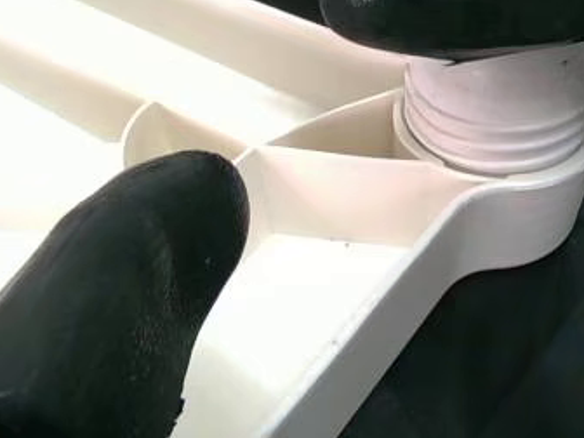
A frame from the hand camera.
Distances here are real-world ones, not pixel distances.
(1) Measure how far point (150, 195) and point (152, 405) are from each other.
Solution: About 2.3cm.
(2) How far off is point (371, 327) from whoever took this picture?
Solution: About 14.0cm.
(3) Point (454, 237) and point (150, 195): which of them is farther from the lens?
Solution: Point (454, 237).
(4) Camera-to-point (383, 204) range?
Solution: About 18.0cm.
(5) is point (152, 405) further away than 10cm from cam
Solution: No.
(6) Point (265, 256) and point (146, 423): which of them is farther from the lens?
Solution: Point (265, 256).
